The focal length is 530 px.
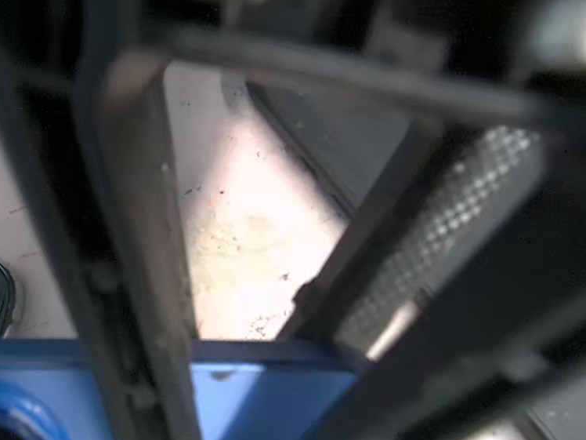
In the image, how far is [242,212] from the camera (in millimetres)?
149

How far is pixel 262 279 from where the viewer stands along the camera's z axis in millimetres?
145

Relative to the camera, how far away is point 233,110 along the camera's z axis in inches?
6.07

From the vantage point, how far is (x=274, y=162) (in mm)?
152
